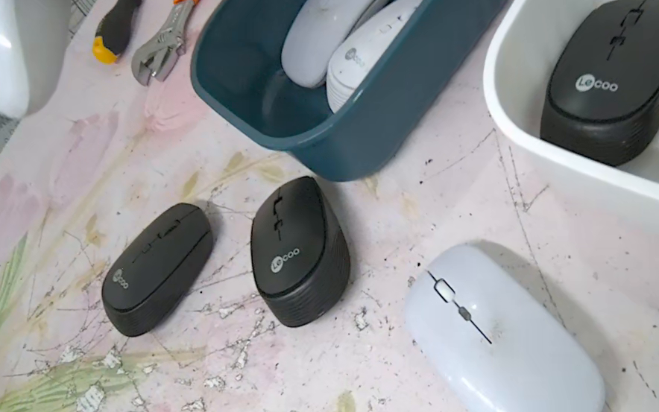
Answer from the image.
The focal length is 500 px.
Compute the depth of the surface at [153, 49] in camera coordinates.
Options: 14.5 centimeters | 7.6 centimeters | 52.9 centimeters | 27.7 centimeters

52.9 centimeters

depth from camera for the surface at [514, 411]
Options: 12.9 centimeters | 20.1 centimeters | 31.6 centimeters | 49.4 centimeters

20.1 centimeters

What depth would a depth sensor at the camera report for the surface at [106, 205]?
Options: 26.7 centimeters | 48.9 centimeters | 164.0 centimeters | 89.5 centimeters

48.9 centimeters

Please report the distance between the lens and the surface at [420, 153].
Options: 59.1 centimeters | 32.0 centimeters

32.0 centimeters

What's the camera depth reading for the surface at [120, 212]?
Options: 47.2 centimeters | 31.8 centimeters

47.2 centimeters

Let me know the depth of the surface at [402, 252].
Options: 17.8 centimeters | 29.6 centimeters | 49.3 centimeters

29.6 centimeters

From this vantage point, how far off is the surface at [187, 294]?
Options: 64.1 centimeters | 107.1 centimeters | 38.4 centimeters

38.4 centimeters

Roughly how far is the surface at [120, 212] from the surface at [187, 294] in the actual scene?
Options: 18.4 centimeters | 8.8 centimeters | 26.7 centimeters | 12.7 centimeters

12.7 centimeters

